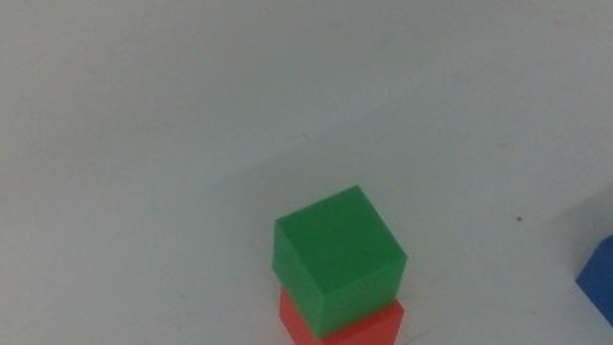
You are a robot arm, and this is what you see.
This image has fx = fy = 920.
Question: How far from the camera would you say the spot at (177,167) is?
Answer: ~61.4 cm

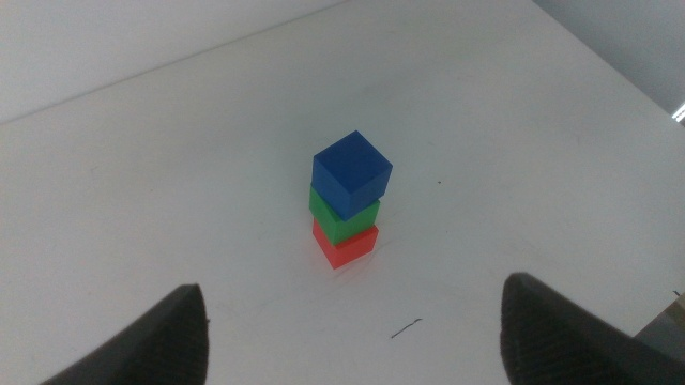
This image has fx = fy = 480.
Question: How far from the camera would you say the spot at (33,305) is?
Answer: ~48.7 cm

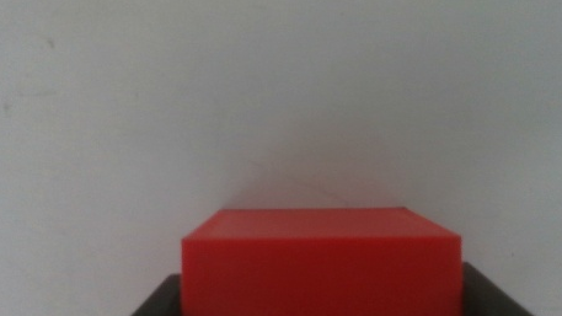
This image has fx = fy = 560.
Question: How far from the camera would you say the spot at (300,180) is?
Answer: ~14.8 cm

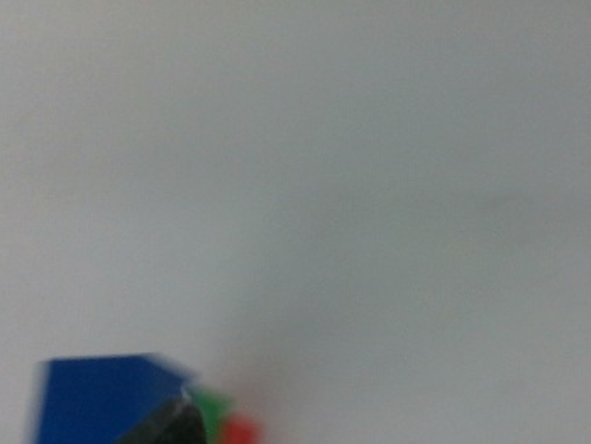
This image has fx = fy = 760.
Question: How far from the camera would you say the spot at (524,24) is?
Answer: ~53.9 cm

